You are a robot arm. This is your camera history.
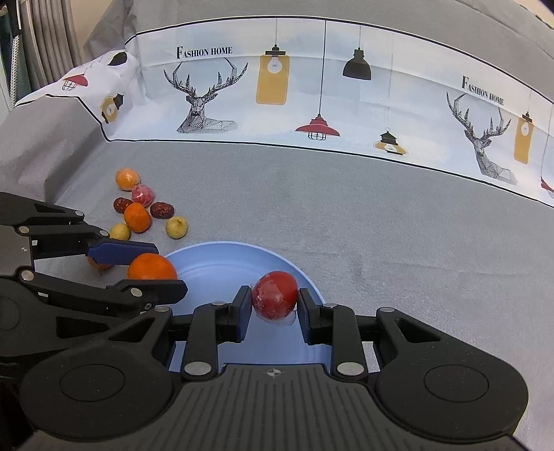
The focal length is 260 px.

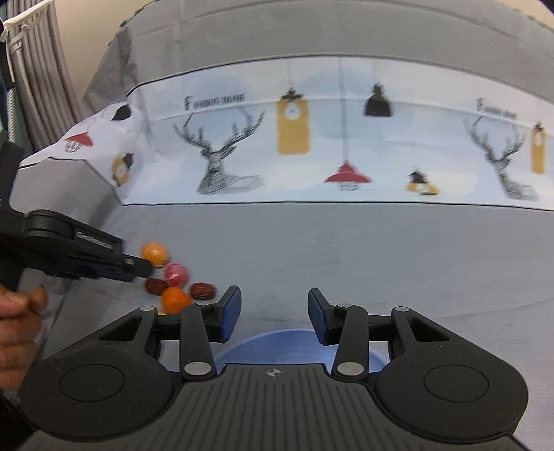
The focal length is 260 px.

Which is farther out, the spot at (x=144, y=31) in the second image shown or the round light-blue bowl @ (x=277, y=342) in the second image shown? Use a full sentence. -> Ranking the spot at (x=144, y=31) in the second image shown and the round light-blue bowl @ (x=277, y=342) in the second image shown by depth, the farther comes out as the spot at (x=144, y=31) in the second image shown.
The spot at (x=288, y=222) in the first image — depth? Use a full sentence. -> The scene depth at the spot at (x=288, y=222) in the first image is 12.2 inches.
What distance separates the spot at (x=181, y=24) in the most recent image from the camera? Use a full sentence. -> The depth of the spot at (x=181, y=24) in the most recent image is 15.1 inches.
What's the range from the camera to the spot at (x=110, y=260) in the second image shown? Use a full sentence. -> The scene depth at the spot at (x=110, y=260) in the second image shown is 6.7 inches.
